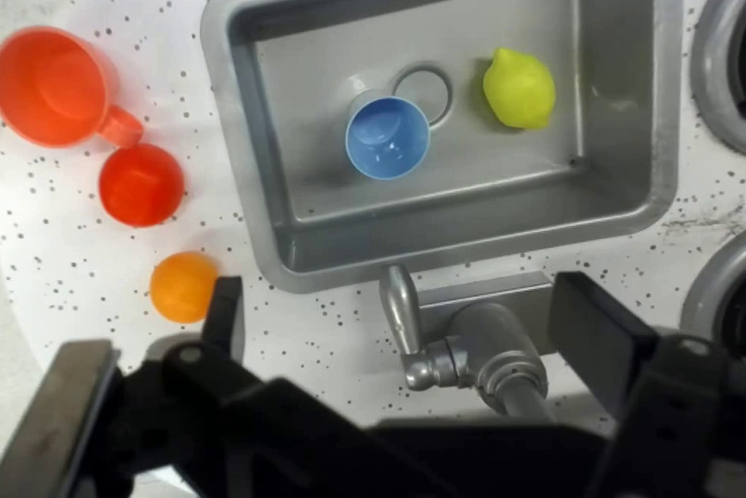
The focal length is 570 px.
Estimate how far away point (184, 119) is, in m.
0.323
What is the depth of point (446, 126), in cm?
38.5
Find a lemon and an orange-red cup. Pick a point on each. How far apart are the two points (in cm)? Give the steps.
Lemon: at (520, 89), depth ≈ 34.9 cm
Orange-red cup: at (52, 86), depth ≈ 31.1 cm
Offset in the image plane ≈ 27.1 cm
Depth offset = 34.9 - 31.1 = 3.8 cm
Distance = sqrt(offset in the image plane^2 + depth offset^2) = sqrt(27.1^2 + 3.8^2) = 27.4 cm
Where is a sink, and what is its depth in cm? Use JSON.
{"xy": [311, 83], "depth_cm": 37.3}
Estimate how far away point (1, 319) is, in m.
0.980
